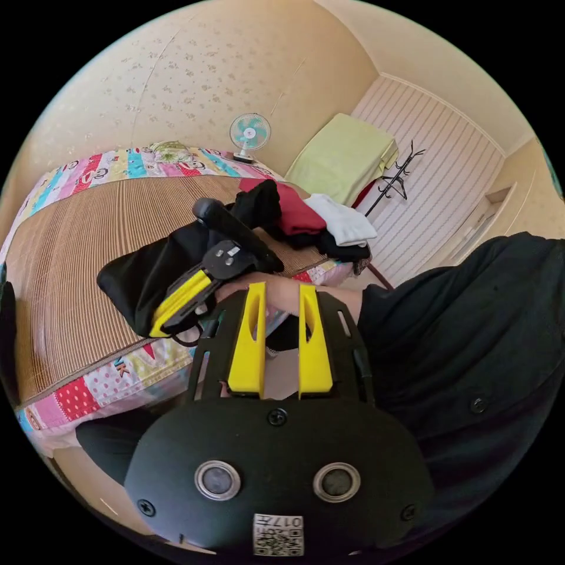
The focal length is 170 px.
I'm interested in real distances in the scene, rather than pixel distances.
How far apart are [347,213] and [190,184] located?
74.1 cm

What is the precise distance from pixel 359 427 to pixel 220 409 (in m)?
0.049

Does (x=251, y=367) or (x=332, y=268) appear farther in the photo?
(x=332, y=268)

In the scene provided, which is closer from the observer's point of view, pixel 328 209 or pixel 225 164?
pixel 328 209

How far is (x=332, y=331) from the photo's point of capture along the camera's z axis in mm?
84

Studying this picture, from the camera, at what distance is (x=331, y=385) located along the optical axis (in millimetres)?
61

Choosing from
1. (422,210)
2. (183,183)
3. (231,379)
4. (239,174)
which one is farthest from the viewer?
(422,210)

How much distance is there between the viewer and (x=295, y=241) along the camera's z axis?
0.607 meters

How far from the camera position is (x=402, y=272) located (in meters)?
1.824

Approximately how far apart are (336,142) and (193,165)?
1644 millimetres

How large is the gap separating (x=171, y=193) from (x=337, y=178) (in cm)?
169.4

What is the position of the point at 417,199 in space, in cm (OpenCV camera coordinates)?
(158.4, -104.5, 141.8)

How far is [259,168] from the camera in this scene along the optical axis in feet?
3.883

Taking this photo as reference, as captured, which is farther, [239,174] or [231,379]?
[239,174]

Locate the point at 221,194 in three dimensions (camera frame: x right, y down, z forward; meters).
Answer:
(-0.287, -0.428, 0.664)

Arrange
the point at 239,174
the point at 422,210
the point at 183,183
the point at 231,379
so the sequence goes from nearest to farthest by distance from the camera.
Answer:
the point at 231,379 < the point at 183,183 < the point at 239,174 < the point at 422,210

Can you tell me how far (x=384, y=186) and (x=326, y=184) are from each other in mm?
714

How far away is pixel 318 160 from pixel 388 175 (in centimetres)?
86.4

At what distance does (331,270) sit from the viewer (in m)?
0.663

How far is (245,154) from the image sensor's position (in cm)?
116.0

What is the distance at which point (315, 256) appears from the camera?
2.161ft

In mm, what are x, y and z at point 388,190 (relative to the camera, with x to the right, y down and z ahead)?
(1251, -1151, 1552)

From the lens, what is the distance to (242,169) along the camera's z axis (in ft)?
3.332
